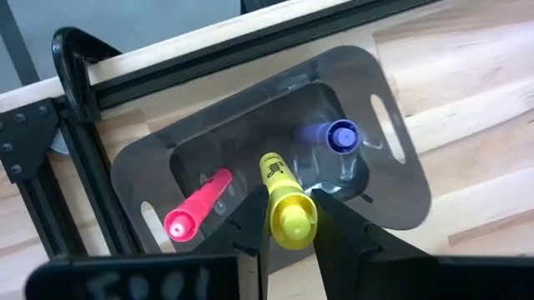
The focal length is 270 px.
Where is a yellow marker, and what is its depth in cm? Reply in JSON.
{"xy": [292, 207], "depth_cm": 9.0}
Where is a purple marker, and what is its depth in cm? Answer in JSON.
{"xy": [335, 134], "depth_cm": 14.3}
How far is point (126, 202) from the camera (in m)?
0.185
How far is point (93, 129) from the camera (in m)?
0.250
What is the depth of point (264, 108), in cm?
25.9
